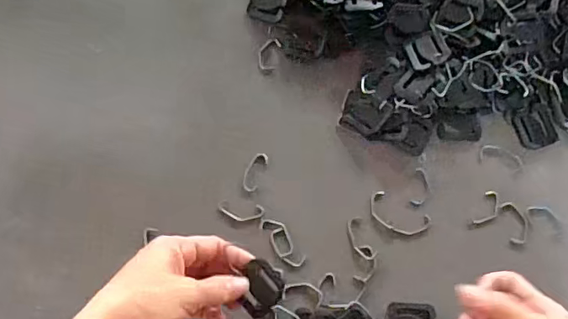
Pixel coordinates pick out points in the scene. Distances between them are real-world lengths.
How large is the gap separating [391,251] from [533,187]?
141 millimetres

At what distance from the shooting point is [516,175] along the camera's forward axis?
457mm

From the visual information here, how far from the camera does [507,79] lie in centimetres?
46.5

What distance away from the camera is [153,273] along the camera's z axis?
321mm

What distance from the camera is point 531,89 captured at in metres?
0.466

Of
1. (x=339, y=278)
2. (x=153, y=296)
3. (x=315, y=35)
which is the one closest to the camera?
(x=153, y=296)

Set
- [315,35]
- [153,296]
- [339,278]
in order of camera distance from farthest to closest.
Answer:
[315,35]
[339,278]
[153,296]

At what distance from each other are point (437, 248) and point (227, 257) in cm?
18.6

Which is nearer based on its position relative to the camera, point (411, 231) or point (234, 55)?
point (411, 231)

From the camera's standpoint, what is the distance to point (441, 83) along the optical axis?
17.91 inches

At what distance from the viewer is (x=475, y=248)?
1.440ft

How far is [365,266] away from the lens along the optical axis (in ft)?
1.425

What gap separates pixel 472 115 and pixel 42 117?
0.391 m

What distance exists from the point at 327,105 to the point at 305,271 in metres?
0.151

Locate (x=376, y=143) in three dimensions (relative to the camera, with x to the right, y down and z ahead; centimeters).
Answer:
(8.3, -1.4, 45.7)

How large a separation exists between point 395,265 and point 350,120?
13.4 centimetres

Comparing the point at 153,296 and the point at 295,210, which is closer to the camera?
the point at 153,296

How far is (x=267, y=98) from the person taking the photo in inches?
18.58

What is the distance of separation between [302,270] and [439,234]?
124mm

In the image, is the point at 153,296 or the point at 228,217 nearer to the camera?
the point at 153,296

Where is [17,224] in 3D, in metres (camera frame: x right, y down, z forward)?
(-0.229, 0.056, 0.436)

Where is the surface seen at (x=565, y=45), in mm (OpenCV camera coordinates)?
(261, -106, 472)

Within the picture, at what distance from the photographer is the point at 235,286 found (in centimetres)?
36.3
